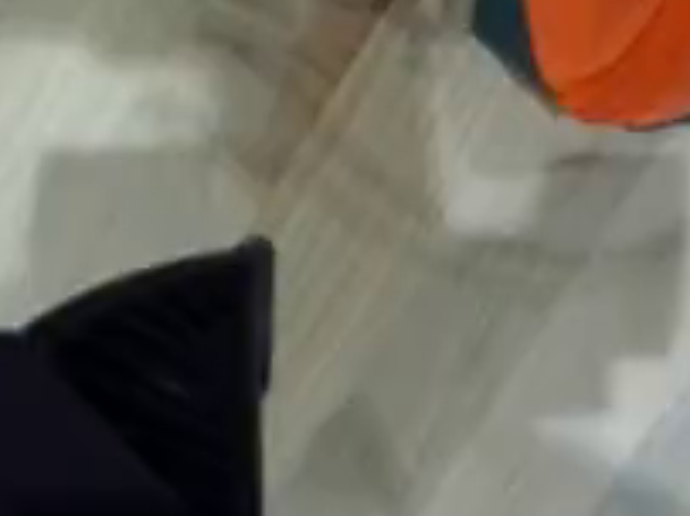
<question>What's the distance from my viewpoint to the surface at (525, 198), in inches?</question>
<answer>14.5in</answer>
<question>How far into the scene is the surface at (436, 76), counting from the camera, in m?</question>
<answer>0.361m</answer>
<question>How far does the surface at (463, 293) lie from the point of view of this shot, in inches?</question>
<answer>14.6in</answer>
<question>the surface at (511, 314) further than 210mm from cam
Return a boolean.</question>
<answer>true</answer>
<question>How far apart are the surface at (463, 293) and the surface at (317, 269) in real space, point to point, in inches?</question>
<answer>1.7in</answer>
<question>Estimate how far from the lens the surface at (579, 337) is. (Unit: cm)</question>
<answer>37.6cm</answer>
